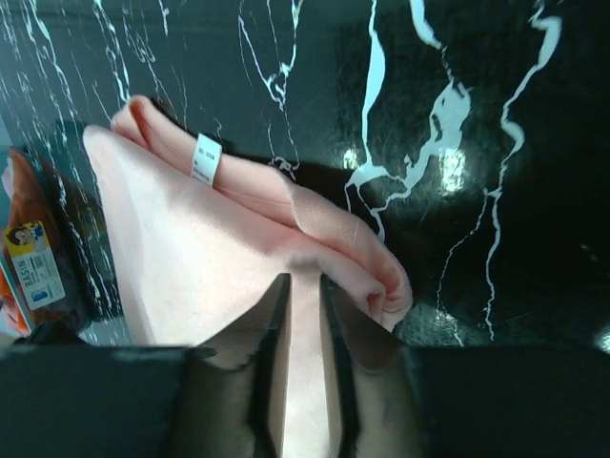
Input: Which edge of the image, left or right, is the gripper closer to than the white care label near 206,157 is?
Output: right
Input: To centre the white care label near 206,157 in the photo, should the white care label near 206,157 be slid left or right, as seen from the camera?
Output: right
